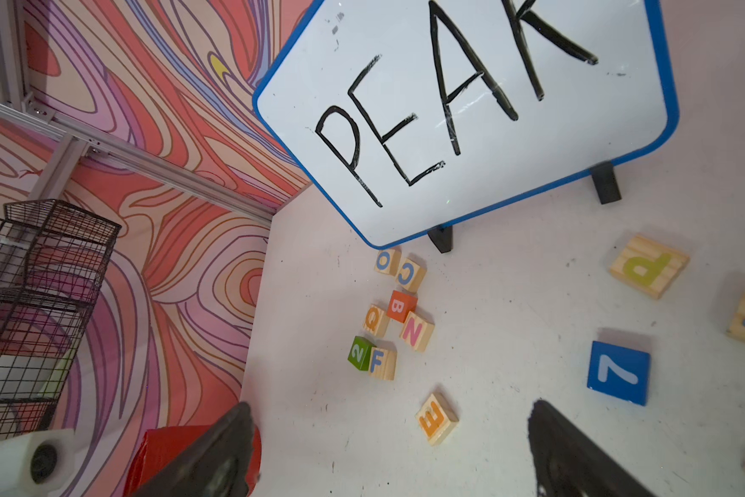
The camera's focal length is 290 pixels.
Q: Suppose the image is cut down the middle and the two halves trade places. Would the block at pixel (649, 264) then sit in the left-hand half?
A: yes
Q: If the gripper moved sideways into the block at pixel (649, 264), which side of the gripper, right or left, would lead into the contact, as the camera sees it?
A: right
